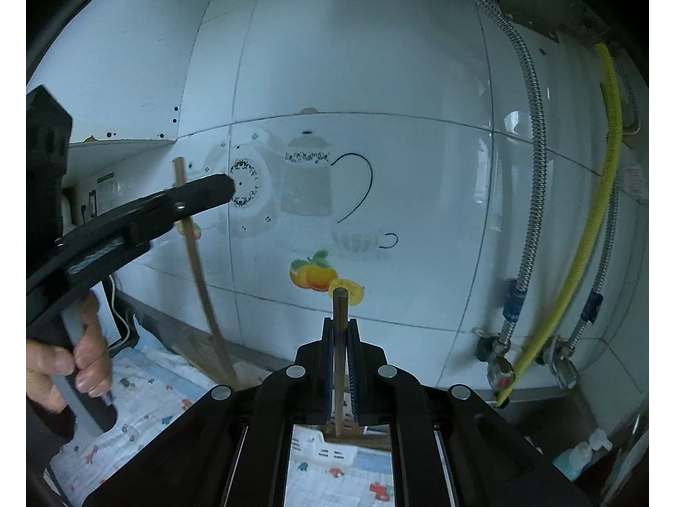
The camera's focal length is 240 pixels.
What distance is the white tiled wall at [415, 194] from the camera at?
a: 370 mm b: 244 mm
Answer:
b
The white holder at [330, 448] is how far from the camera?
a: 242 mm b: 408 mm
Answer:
a
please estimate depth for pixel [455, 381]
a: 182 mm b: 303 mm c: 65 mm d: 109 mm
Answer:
b
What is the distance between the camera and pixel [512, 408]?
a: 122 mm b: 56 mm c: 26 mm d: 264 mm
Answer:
d
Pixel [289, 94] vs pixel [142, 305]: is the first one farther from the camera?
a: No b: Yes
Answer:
a
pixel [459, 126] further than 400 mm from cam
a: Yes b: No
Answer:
b
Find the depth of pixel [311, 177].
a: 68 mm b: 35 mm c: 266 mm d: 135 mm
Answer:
c
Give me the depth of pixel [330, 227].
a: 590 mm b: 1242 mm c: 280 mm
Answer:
c
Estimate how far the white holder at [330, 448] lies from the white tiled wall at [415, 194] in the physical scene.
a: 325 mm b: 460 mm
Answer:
a
